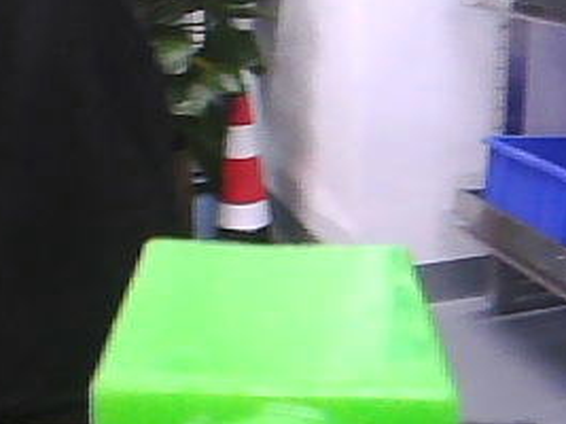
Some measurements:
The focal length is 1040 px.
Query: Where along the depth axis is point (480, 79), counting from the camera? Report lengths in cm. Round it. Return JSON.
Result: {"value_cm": 246}
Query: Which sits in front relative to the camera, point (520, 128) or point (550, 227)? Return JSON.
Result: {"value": "point (550, 227)"}
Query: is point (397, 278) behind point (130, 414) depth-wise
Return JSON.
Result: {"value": true}
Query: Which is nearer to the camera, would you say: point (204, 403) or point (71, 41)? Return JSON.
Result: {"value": "point (204, 403)"}
